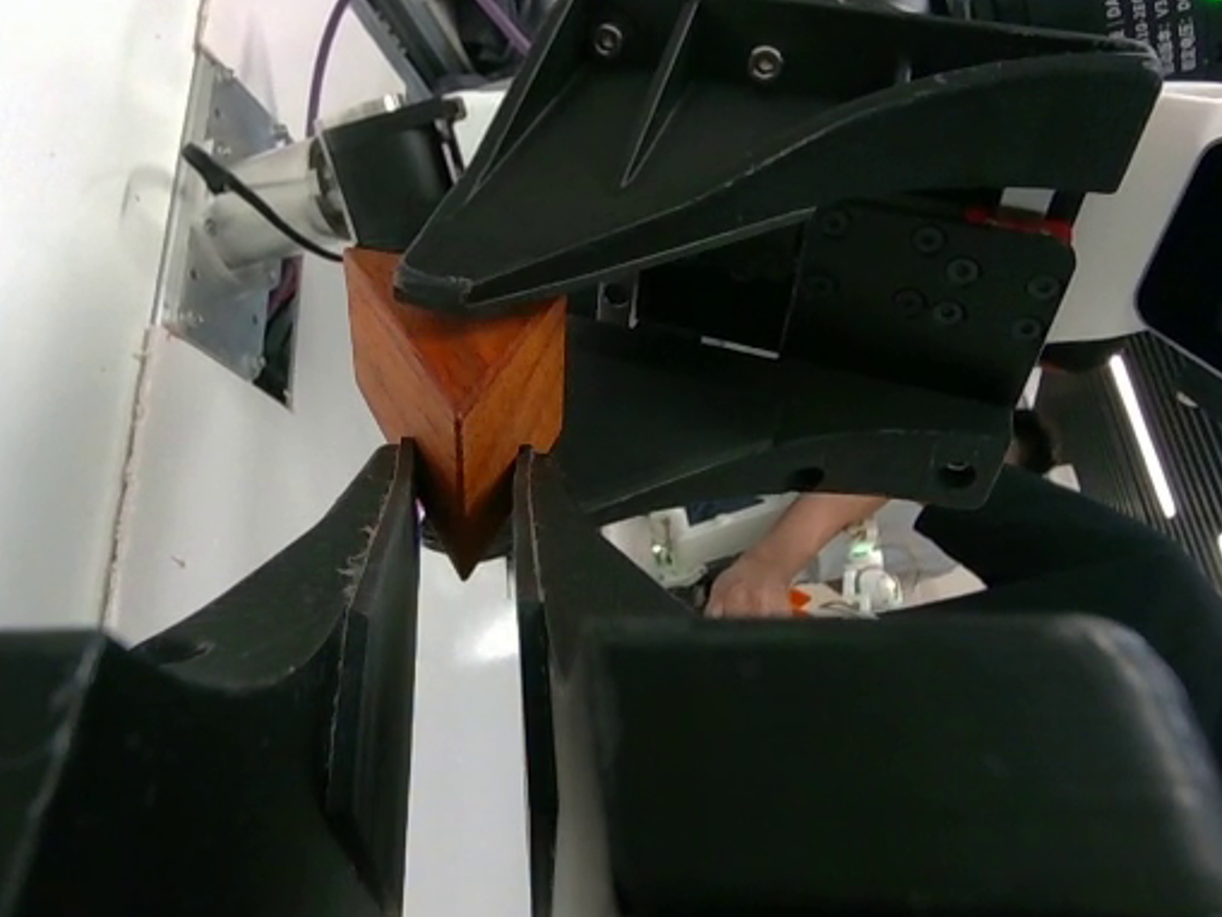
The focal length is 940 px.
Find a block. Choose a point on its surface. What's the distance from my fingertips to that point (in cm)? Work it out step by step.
Where the fingertips would meet: at (468, 466), depth ≈ 14.9 cm
Block: at (462, 385), depth ≈ 12.7 cm
Ahead = object depth - fingertip depth = 12.7 - 14.9 = -2.2 cm
Right of the fingertips ≈ 0.0 cm
Down from the fingertips ≈ -1.4 cm
Total distance = sqrt(ahead^2 + right^2 + down^2) = sqrt((-2.2)^2 + 0.0^2 + (-1.4)^2) = 2.6 cm
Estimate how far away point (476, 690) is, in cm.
80.4
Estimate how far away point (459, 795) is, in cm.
73.7
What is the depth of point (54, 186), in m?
0.466
